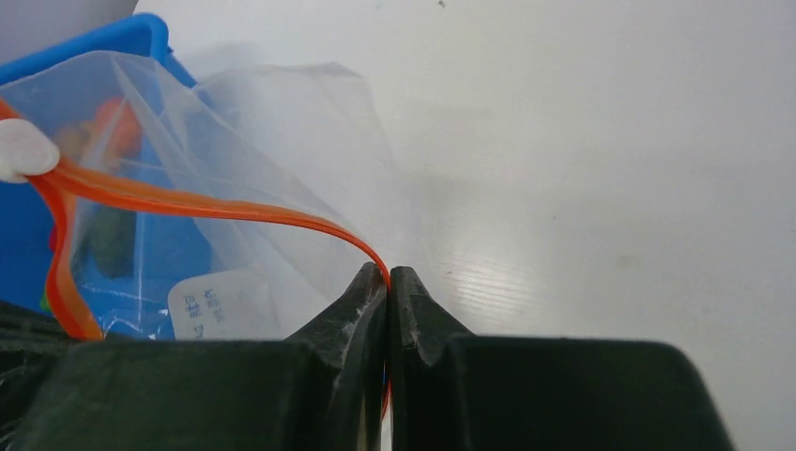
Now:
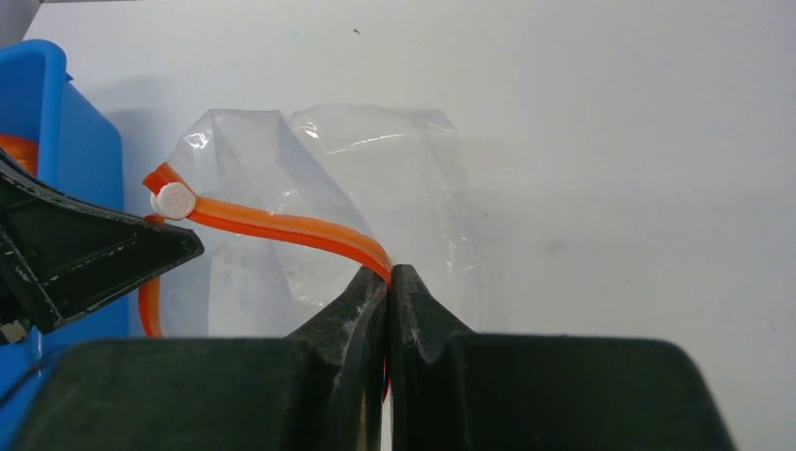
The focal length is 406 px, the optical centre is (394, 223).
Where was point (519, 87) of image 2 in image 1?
[612, 77]
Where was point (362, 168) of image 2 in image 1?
[430, 153]
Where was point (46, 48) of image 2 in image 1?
[152, 22]
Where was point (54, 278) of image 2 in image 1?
moved
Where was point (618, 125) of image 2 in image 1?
[725, 130]
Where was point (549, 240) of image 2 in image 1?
[618, 252]
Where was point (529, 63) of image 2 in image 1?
[630, 49]
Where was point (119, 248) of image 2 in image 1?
moved
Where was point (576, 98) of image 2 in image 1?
[679, 94]
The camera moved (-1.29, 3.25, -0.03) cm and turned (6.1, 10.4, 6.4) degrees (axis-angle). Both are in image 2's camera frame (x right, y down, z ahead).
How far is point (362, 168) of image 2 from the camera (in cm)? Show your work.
Same point in image 1: (430, 153)
Lens distortion: small
Corrected for the turn = (430, 153) rotated by (-6.1, -10.4, -6.4) degrees = (351, 197)
Shift in y = 197 - 168 = 29 px
Pixels from centre = 197 - 223 = -26 px
Depth = (focal length * move down - pixels from centre * move ahead) / shift = (406 * 3.25 - (-26) * (-0.03)) / 29 = (1319.5 - 0.78) / 29 = 1318.72 / 29 = 45.5 cm
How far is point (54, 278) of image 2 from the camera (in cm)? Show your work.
Same point in image 1: it moved, so can't triangulate
Estimated depth ~ 20.1 cm
